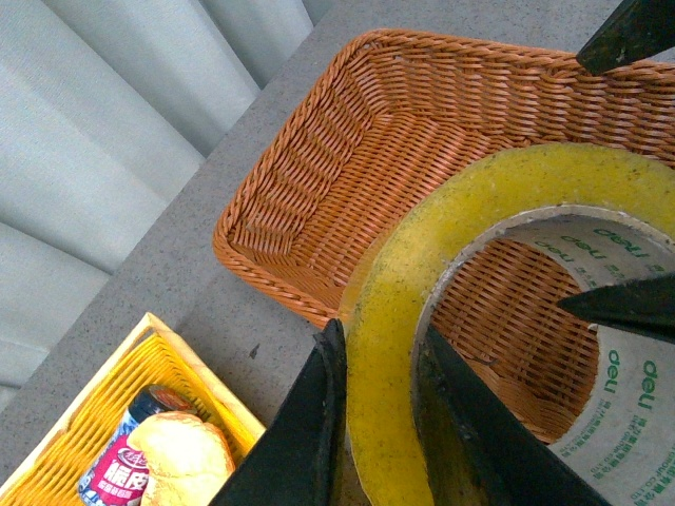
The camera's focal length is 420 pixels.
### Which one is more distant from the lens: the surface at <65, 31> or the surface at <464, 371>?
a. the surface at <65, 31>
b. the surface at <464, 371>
a

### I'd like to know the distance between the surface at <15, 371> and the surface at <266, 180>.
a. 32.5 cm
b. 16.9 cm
a

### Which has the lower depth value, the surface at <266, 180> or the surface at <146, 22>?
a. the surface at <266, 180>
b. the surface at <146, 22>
a

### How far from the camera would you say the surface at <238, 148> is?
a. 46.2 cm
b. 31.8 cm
a

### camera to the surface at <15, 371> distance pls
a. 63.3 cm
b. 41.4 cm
b

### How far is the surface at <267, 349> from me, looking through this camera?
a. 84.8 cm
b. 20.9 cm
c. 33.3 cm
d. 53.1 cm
c

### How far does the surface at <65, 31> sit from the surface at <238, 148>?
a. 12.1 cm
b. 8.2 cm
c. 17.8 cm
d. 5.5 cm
c

